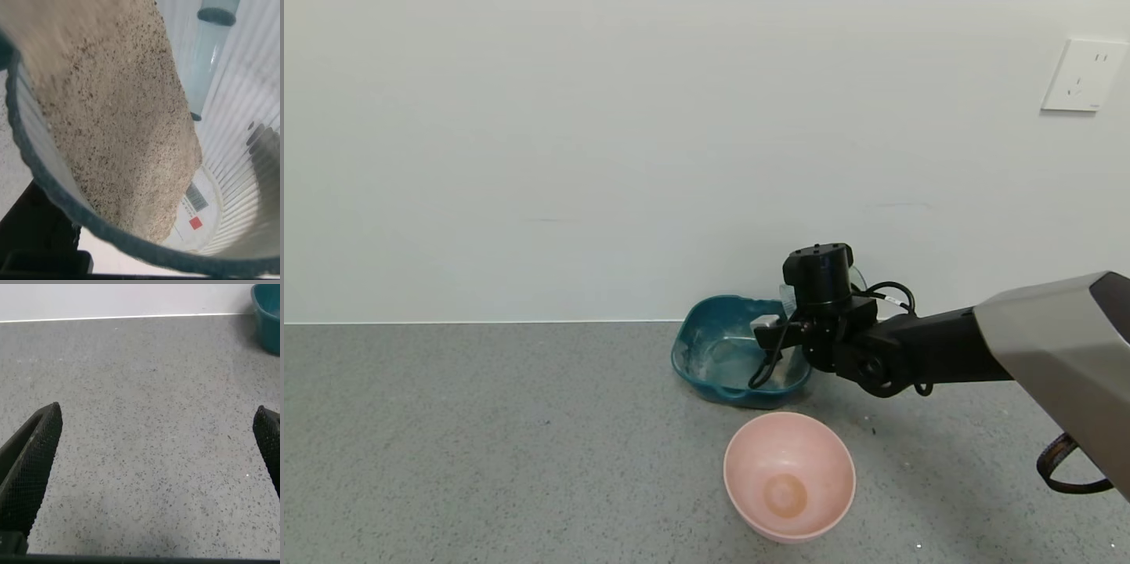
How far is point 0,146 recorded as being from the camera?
11.64 inches

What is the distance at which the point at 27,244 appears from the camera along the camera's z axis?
0.229 ft

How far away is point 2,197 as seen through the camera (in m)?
0.393

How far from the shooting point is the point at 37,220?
7.6 cm

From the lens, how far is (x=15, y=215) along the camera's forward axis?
0.250ft

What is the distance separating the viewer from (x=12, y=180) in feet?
1.266

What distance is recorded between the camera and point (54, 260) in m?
0.064

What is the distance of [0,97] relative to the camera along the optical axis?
242 mm
